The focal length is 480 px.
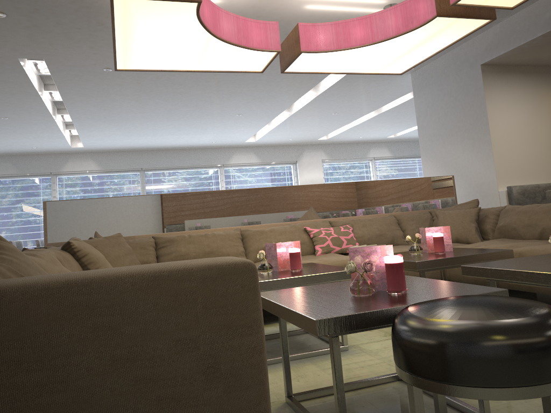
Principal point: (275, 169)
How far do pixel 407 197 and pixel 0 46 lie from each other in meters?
4.04

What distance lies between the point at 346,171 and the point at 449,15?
29.0ft

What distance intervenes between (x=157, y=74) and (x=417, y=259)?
3872 mm

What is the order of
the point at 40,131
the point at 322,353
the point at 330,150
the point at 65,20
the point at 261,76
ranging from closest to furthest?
the point at 322,353
the point at 65,20
the point at 261,76
the point at 40,131
the point at 330,150

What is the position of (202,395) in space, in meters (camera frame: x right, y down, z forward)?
(-0.12, 0.37, 0.77)

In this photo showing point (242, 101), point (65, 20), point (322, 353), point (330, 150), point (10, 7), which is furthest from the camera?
point (330, 150)

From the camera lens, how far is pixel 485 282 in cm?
328

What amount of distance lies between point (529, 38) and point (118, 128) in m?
6.18

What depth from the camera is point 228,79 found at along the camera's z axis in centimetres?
588

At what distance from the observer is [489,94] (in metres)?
5.08

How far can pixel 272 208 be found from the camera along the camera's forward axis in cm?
419

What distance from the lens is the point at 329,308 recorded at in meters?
1.44

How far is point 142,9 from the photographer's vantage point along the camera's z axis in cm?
261

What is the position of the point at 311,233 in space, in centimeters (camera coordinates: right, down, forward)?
(29, 52, 386)

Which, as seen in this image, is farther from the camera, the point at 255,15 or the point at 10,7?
the point at 255,15

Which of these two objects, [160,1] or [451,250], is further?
[451,250]

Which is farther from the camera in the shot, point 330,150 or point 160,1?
point 330,150

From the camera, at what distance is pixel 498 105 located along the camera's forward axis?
5095 millimetres

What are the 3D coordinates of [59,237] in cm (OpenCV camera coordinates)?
(-165, 53, 365)

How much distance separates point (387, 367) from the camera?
2128 millimetres

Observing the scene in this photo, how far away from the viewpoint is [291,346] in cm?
264

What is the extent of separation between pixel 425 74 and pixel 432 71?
144 millimetres

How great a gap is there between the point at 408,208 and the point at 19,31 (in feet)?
12.6
